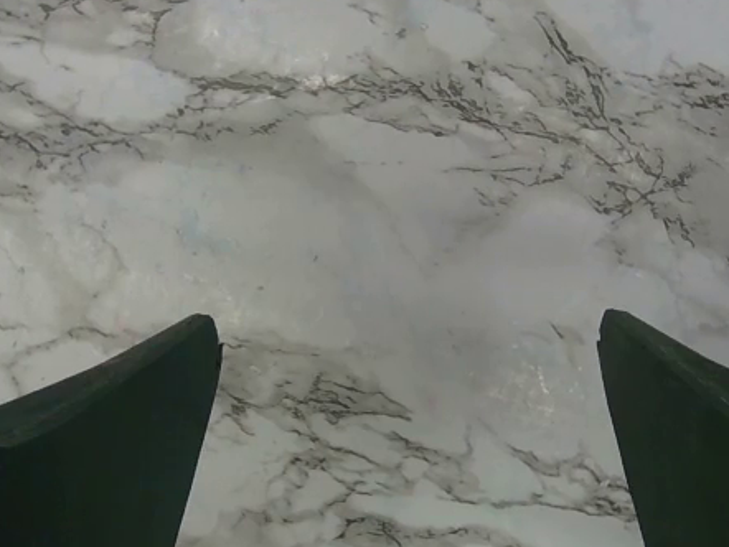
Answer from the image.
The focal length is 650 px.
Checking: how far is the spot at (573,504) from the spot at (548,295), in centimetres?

Estimated: 8.4 cm.

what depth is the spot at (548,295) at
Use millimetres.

234 mm, roughly.

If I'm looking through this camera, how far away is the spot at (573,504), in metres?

About 0.248 m.

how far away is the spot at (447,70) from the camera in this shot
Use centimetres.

About 22.5 cm from the camera.

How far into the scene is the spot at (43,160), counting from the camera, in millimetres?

About 254 mm from the camera.

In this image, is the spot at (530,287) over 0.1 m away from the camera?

Yes.

